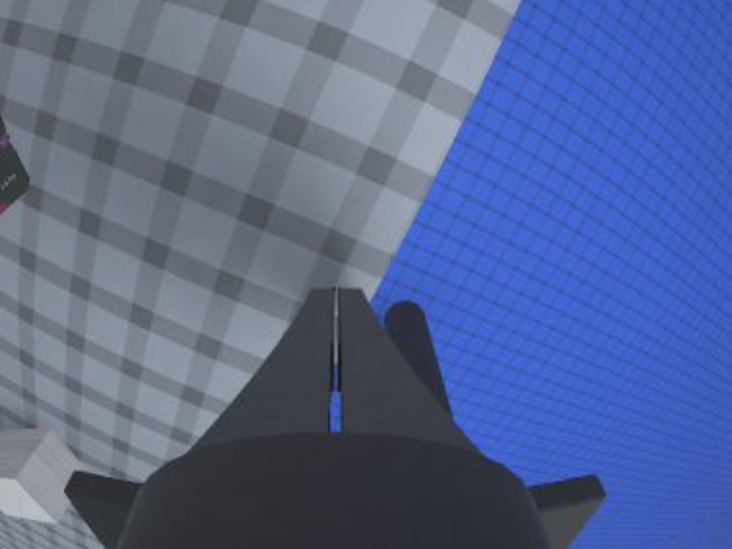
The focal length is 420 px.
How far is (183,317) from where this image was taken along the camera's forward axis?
14.6 centimetres

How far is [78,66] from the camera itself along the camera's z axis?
10.6 centimetres

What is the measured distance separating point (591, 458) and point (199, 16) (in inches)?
60.24

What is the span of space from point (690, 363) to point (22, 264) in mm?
1518

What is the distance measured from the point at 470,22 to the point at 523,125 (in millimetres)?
748

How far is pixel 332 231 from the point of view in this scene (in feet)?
0.439

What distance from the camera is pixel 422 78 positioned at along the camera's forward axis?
11.5 centimetres

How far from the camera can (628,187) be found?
82.1 cm

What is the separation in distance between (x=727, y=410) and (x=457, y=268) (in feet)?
4.512

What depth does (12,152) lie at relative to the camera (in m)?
0.115

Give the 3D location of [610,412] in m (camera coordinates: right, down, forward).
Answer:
(0.751, 0.425, 1.109)

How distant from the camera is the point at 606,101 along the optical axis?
2.436 feet

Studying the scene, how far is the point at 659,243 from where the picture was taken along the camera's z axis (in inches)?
34.67

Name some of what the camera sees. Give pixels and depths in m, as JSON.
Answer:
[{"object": "block", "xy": [28, 474], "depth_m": 0.147}]

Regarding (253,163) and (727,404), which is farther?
(727,404)

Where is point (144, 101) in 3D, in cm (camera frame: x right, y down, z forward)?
(-6.9, -5.4, 11.3)
